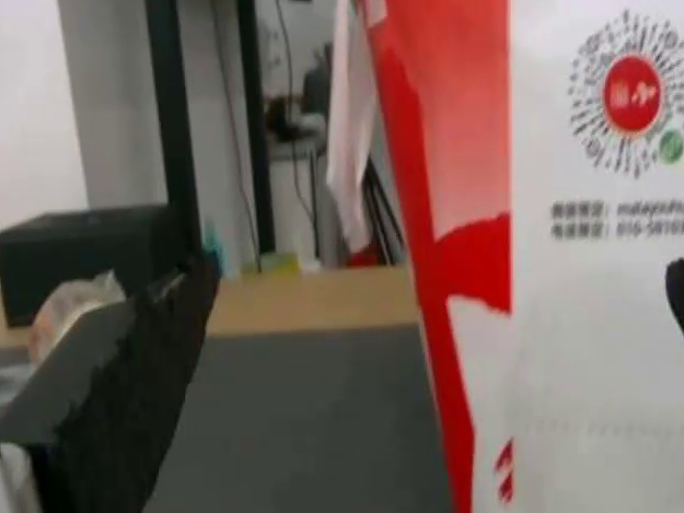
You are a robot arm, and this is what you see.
Estimate the distance from the camera to pixel (317, 233). Use a full sentence.

Relative to the camera, pixel (317, 233) sits at a depth of 206.6cm.

Not the pixel distance, the real one: how far is pixel (679, 417) from pixel (259, 349)? Use a full sentence.

The direct distance between pixel (679, 417) and pixel (259, 349) works out to 45.7cm.

How far is pixel (560, 287) from pixel (420, 269)? Tell me briefly.

Straight-line distance, pixel (560, 287) to pixel (420, 269): 7.9cm.

Of the two, pixel (259, 349) and pixel (679, 417), which one is farther back? Use a full sentence.

Measured from the camera, the farther of pixel (259, 349) and pixel (679, 417) is pixel (259, 349).

Depth of pixel (74, 382) from the viewer? Use a full sentence.

From the lens, pixel (74, 382) is about 8.3cm away.

camera to pixel (560, 287) distance pls
Use a full sentence.

The distance between the lens and pixel (560, 287) is 20.1cm.

What's nearer the camera in this picture, pixel (639, 54) or pixel (420, 269)? Use a full sentence.

Checking pixel (639, 54) against pixel (420, 269), the one with less depth is pixel (639, 54).

